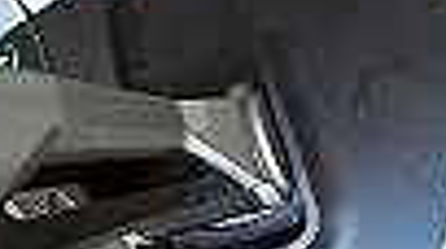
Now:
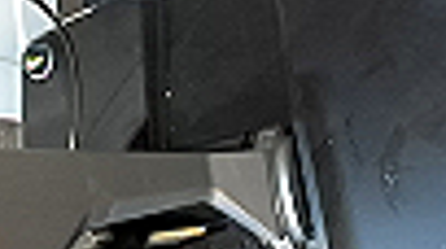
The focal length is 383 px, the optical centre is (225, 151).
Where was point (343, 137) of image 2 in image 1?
[313, 86]
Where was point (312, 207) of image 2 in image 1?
[292, 155]
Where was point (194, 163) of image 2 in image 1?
[166, 107]
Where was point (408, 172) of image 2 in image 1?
[380, 109]
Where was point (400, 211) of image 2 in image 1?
[377, 149]
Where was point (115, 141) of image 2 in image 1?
hidden
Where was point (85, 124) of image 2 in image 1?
hidden
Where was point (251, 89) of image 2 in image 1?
[219, 56]
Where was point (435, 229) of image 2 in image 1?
[411, 159]
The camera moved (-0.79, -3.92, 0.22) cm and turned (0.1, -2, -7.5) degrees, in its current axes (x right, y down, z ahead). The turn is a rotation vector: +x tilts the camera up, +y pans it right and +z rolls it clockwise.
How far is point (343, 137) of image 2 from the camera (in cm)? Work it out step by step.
In image 1: (313, 86)
Lens distortion: small
With the camera's turn undone = (313, 86) rotated by (-0.1, 2, 7.5) degrees = (335, 99)
Disparity in y = 99 - 137 = -38 px
Pixels from centre = 99 - 151 = -52 px
Depth = (focal length * move down - pixels from centre * move ahead) / disparity = (383 * (-3.92) - (-52) * 0.22) / (-38) = (-1501.36 - (-11.44)) / (-38) = -1489.92 / (-38) = 39.2 cm
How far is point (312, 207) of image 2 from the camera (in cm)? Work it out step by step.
In image 1: (292, 155)
Lens distortion: small
With the camera's turn undone = (292, 155) rotated by (-0.1, 2, 7.5) degrees = (305, 165)
Disparity in y = 165 - 207 = -42 px
Pixels from centre = 165 - 151 = 14 px
Depth = (focal length * move down - pixels from centre * move ahead) / disparity = (383 * (-3.92) - 14 * 0.22) / (-42) = (-1501.36 - 3.08) / (-42) = -1504.44 / (-42) = 35.8 cm
